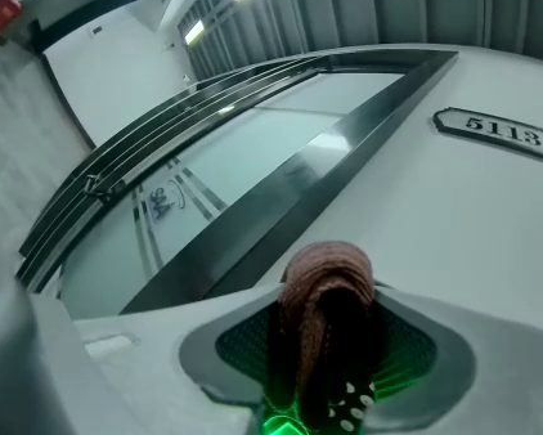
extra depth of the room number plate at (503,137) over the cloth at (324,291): 6 cm
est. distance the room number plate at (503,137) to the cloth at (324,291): 38 cm
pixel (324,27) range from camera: 151 cm
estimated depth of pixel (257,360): 9 cm
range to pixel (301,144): 46 cm
